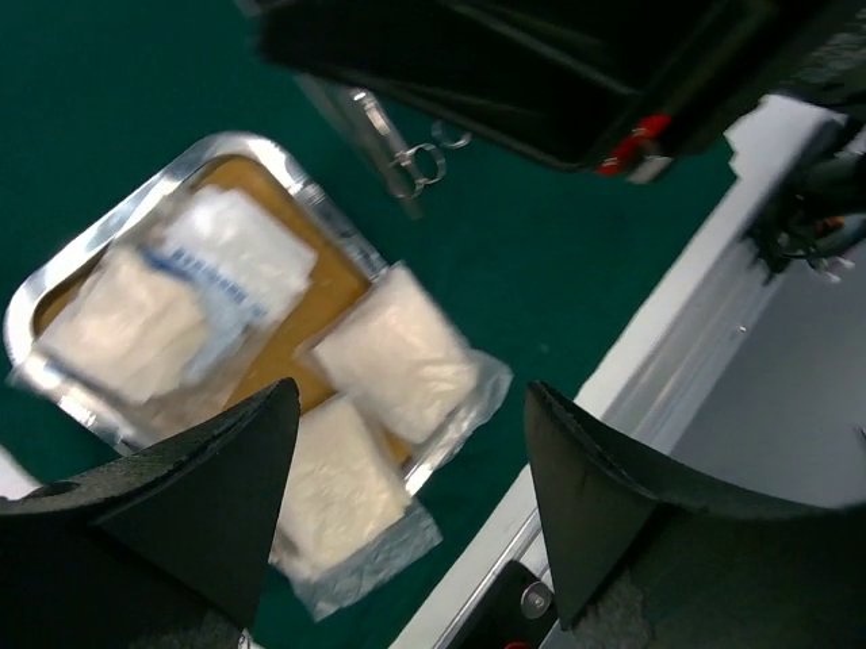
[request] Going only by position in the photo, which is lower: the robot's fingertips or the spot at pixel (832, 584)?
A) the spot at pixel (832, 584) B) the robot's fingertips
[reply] A)
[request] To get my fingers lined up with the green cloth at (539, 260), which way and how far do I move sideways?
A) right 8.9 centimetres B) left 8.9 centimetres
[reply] A)
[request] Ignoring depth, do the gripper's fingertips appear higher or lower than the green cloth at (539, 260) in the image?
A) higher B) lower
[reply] B)
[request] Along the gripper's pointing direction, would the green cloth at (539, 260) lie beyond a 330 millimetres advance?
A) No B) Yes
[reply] A)
